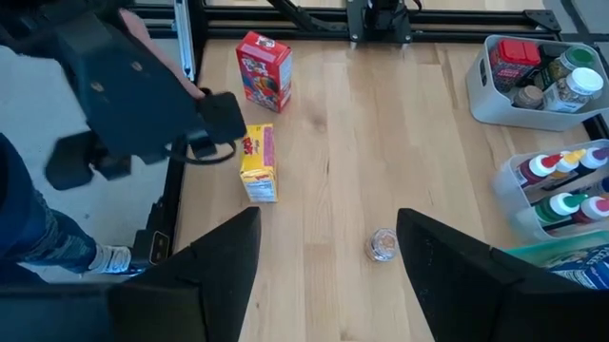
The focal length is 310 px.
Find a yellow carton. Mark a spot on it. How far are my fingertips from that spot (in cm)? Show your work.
Where the fingertips would meet: pixel (333, 221), depth: about 10.9 cm
Yellow carton: pixel (259, 171), depth: about 37.6 cm
Forward = object depth - fingertip depth = 37.6 - 10.9 = 26.7 cm
Right of the fingertips: about -6.4 cm
Down from the fingertips: about -1.6 cm
Straight-line distance = sqrt(forward^2 + right^2 + down^2) = sqrt(26.7^2 + (-6.4)^2 + (-1.6)^2) = 27.5 cm
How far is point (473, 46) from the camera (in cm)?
63.9
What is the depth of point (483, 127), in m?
0.557
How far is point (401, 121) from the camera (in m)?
0.557
